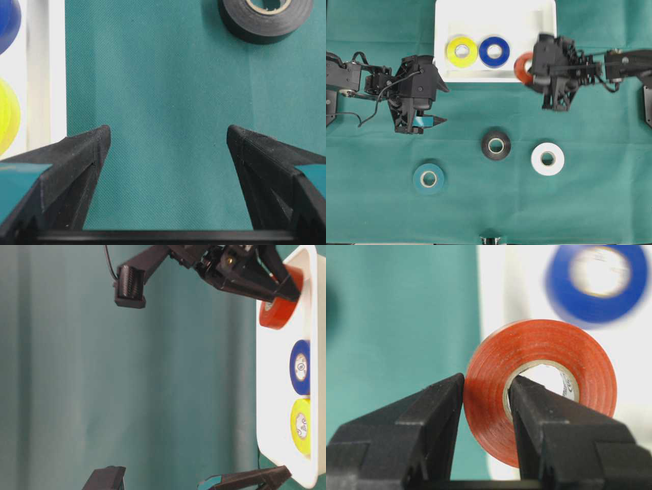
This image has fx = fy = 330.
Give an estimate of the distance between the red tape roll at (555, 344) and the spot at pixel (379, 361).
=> roughly 13.3 cm
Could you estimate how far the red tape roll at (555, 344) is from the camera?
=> Its depth is about 14.9 cm.
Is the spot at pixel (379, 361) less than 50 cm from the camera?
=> yes
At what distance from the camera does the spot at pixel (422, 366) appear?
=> It's 23.2 cm away.
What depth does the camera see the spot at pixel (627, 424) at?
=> It's 23.6 cm away.
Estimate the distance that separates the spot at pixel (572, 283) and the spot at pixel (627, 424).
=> Somewhere around 10.7 cm.
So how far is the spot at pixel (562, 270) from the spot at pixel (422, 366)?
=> 11.6 cm or so.
